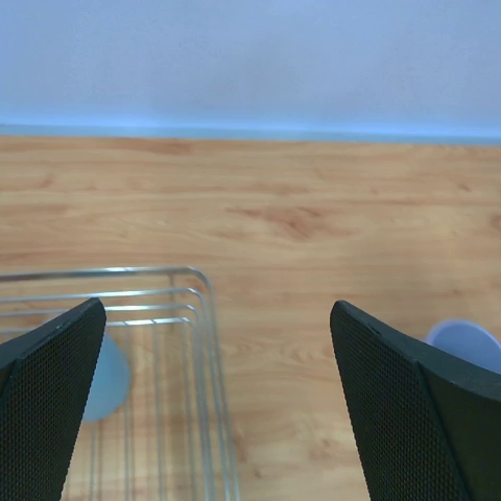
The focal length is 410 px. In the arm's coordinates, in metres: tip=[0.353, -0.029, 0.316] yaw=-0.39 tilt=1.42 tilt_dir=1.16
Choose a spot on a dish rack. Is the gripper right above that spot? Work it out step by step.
Dish rack: pixel (165, 446)
Going straight down, the gripper lands at: (192, 432)
Gap right in the image: about -0.027 m
Gap up in the image: about -0.013 m
Image right, in the arm's axes = (cos(yaw), sin(yaw)) = (cos(-0.39), sin(-0.39)) = (0.925, -0.380)
Image up, in the arm's axes = (-sin(yaw), cos(yaw)) = (0.380, 0.925)
Move = gap right * image right + gap up * image up = -0.027 * (0.925, -0.380) + (-0.013) * (0.380, 0.925) = (-0.030, -0.002) m
New position = tip + move = (0.353, -0.029) + (-0.030, -0.002) = (0.323, -0.031) m
Length of the move = sqrt((-0.030)^2 + (-0.002)^2) = 0.030 m
Lined up (within 0.02 m)? 0.030 >= 0.02, so no
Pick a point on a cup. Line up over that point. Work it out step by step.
Cup: pixel (464, 339)
Going straight down, the gripper lands at: (192, 432)
Gap right in the image: about 0.259 m
Gap up in the image: about 0.074 m
Image right, in the arm's axes = (cos(yaw), sin(yaw)) = (cos(-0.39), sin(-0.39)) = (0.925, -0.380)
Image up, in the arm's axes = (-sin(yaw), cos(yaw)) = (0.380, 0.925)
Move = gap right * image right + gap up * image up = 0.259 * (0.925, -0.380) + 0.074 * (0.380, 0.925) = (0.268, -0.030) m
New position = tip + move = (0.353, -0.029) + (0.268, -0.030) = (0.621, -0.059) m
Length of the move = sqrt(0.268^2 + (-0.030)^2) = 0.270 m
Lined up already (within 0.02 m)? 0.270 >= 0.02, so no
